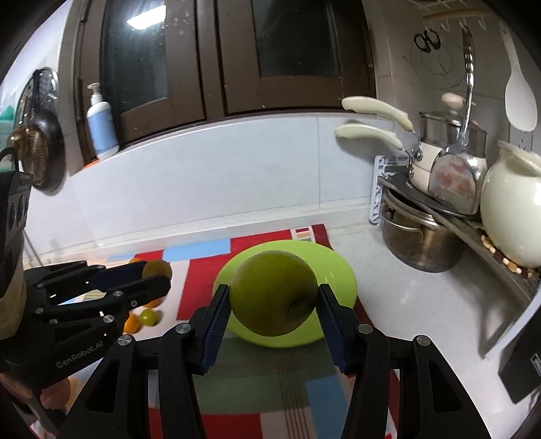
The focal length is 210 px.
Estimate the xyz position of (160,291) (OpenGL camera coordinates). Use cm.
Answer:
(-8.5, -4.4, -13.6)

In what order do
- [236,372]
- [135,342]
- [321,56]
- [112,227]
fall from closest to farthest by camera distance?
[135,342] → [236,372] → [321,56] → [112,227]

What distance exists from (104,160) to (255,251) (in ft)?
1.270

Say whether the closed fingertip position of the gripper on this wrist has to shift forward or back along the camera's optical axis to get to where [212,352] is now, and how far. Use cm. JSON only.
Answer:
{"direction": "back", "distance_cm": 5.9}

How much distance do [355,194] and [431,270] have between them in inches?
9.37

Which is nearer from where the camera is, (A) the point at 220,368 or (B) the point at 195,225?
(A) the point at 220,368

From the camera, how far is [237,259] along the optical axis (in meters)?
0.369

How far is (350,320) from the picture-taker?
0.258 feet

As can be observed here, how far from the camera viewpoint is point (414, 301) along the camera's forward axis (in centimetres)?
26.3

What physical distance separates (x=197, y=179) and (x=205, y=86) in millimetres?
204

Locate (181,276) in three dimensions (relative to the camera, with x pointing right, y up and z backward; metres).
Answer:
(-0.177, -0.085, -0.367)

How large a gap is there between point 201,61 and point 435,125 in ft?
1.516

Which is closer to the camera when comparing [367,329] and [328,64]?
[367,329]

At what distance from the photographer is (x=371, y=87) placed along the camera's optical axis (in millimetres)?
371

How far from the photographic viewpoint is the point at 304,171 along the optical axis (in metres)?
0.404

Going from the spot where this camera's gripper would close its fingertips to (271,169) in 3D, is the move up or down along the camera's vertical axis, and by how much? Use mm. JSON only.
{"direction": "up", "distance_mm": 160}

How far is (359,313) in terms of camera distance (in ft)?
0.876

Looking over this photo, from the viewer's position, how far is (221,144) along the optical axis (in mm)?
354

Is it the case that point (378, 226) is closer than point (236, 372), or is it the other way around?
point (236, 372)

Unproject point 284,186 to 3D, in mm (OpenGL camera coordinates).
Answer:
(22, 94, -415)

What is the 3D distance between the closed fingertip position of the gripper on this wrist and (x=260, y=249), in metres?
0.260

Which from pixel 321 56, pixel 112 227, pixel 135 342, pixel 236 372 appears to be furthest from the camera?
pixel 112 227

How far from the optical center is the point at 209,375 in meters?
0.205

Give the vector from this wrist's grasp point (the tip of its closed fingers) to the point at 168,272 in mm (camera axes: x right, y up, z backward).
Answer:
(-87, 4, -26)

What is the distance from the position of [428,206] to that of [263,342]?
0.307 meters

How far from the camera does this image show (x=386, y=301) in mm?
277

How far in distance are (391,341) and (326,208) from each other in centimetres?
40.2
